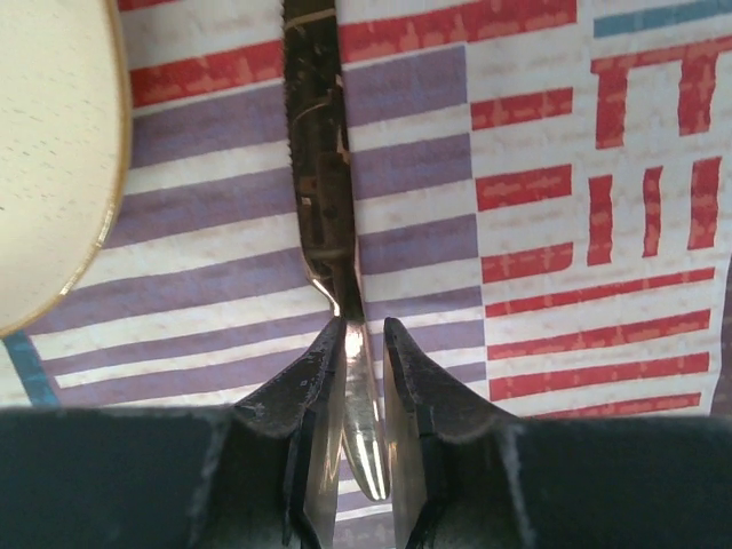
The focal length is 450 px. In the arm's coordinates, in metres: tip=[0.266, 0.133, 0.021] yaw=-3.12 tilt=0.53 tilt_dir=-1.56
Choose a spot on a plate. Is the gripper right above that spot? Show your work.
Plate: pixel (64, 90)
Spot straight below the gripper: (363, 311)
Offset right in the image ≈ -0.082 m
Offset up in the image ≈ 0.073 m
Image right, in the arm's axes = (cos(yaw), sin(yaw)) = (cos(-3.12), sin(-3.12)) = (-1.000, -0.022)
Image up, in the arm's axes = (-sin(yaw), cos(yaw)) = (0.022, -1.000)
Move = offset right × image right + offset up × image up = -0.082 × (-1.000, -0.022) + 0.073 × (0.022, -1.000) = (0.084, -0.071) m
New position = tip + move = (0.266, 0.133) + (0.084, -0.071) = (0.350, 0.062) m
Distance to move = √(0.084² + (-0.071)²) = 0.110 m
Lined up (within 0.02 m)? 0.110 ≥ 0.02, so no
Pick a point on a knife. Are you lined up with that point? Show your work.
Knife: pixel (313, 82)
Spot straight below the gripper: (363, 311)
Offset right in the image ≈ -0.015 m
Offset up in the image ≈ 0.075 m
Image right, in the arm's axes = (cos(yaw), sin(yaw)) = (cos(-3.12), sin(-3.12)) = (-1.000, -0.022)
Image up, in the arm's axes = (-sin(yaw), cos(yaw)) = (0.022, -1.000)
Move = offset right × image right + offset up × image up = -0.015 × (-1.000, -0.022) + 0.075 × (0.022, -1.000) = (0.017, -0.075) m
New position = tip + move = (0.266, 0.133) + (0.017, -0.075) = (0.283, 0.058) m
Distance to move = √(0.017² + (-0.075)²) = 0.077 m
Lined up (within 0.02 m)? 0.077 ≥ 0.02, so no
